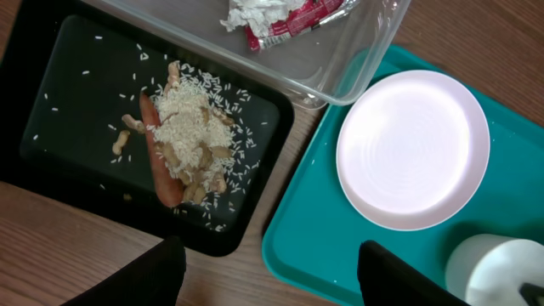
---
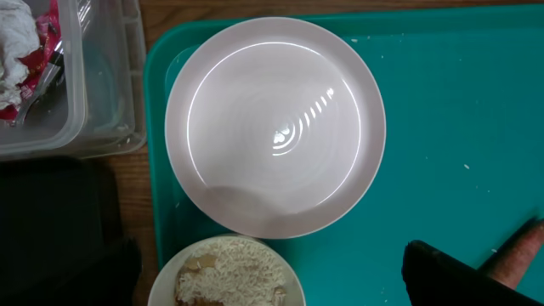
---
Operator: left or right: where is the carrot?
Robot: right
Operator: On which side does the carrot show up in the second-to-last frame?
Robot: left
